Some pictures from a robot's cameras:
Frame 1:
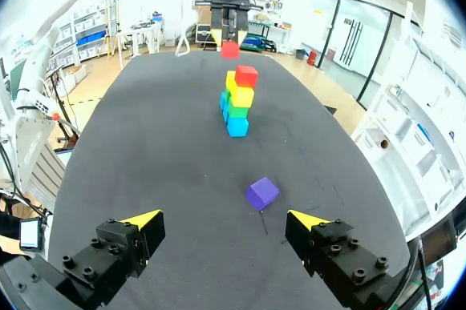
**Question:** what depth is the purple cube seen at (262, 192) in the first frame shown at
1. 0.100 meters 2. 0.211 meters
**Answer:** 2.

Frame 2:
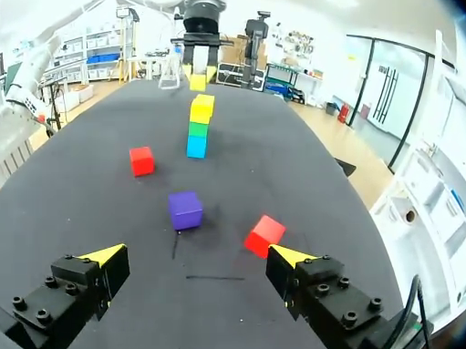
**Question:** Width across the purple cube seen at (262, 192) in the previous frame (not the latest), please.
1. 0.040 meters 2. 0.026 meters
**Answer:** 1.

